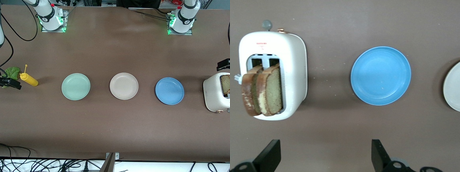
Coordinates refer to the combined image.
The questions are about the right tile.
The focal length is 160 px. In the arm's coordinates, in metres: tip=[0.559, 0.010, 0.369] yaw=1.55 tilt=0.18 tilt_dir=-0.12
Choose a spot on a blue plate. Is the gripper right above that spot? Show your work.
Blue plate: at (381, 75)
Spot straight below the gripper: (334, 72)
Gap right in the picture ≈ 0.158 m
Gap up in the picture ≈ -0.012 m
Picture right, in the arm's axes = (cos(yaw), sin(yaw)) = (cos(1.55), sin(1.55)) = (0.021, 1.000)
Picture up, in the arm's axes = (-sin(yaw), cos(yaw)) = (-1.000, 0.021)
Move = gap right · picture right + gap up · picture up = 0.158 · (0.021, 1.000) + (-0.012) · (-1.000, 0.021) = (0.015, 0.158) m
Goal = tip + move = (0.559, 0.010) + (0.015, 0.158) = (0.574, 0.168) m
Distance to move = √(0.015² + 0.158²) = 0.159 m
Lined up (within 0.02 m)? 0.159 ≥ 0.02, so no
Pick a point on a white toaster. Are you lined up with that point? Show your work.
White toaster: at (295, 74)
Spot straight below the gripper: (334, 72)
Gap right in the picture ≈ -0.094 m
Gap up in the picture ≈ 0.027 m
Picture right, in the arm's axes = (cos(yaw), sin(yaw)) = (cos(1.55), sin(1.55)) = (0.021, 1.000)
Picture up, in the arm's axes = (-sin(yaw), cos(yaw)) = (-1.000, 0.021)
Move = gap right · picture right + gap up · picture up = -0.094 · (0.021, 1.000) + 0.027 · (-1.000, 0.021) = (-0.029, -0.093) m
Goal = tip + move = (0.559, 0.010) + (-0.029, -0.093) = (0.530, -0.083) m
Distance to move = √((-0.029)² + (-0.093)²) = 0.097 m
Lined up (within 0.02 m)? 0.097 ≥ 0.02, so no
